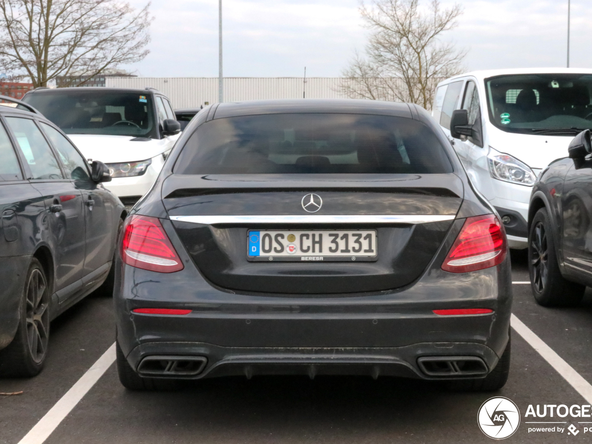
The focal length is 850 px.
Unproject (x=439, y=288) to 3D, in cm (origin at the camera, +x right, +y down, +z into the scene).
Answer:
(61, 28, 360)

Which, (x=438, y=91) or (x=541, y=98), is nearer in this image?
(x=541, y=98)

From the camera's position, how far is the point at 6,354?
4.64 m

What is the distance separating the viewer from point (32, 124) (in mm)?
5889

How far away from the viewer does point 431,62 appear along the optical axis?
47102mm

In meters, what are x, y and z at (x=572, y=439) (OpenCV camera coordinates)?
(1.24, 0.97, 3.79)

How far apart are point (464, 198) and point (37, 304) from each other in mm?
2636

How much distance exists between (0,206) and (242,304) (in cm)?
165

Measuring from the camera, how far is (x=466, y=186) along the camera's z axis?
3.87 m

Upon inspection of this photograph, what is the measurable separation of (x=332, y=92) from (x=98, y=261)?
6253cm

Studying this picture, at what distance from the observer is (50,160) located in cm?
589

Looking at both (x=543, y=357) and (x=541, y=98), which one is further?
(x=541, y=98)

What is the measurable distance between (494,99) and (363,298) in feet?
22.0

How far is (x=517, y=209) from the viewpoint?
8.51 m

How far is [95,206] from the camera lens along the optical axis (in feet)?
21.2

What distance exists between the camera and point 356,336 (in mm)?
3540

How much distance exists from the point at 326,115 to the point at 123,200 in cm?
652

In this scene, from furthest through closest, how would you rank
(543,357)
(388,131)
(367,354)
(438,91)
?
(438,91)
(543,357)
(388,131)
(367,354)

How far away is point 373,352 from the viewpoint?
3.56m

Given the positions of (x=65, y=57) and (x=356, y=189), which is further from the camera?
(x=65, y=57)

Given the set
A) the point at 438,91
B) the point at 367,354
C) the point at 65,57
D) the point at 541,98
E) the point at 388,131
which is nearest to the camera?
the point at 367,354

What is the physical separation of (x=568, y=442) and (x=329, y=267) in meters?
1.33

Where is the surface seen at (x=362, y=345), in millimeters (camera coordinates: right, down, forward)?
(279, 519, 3548)
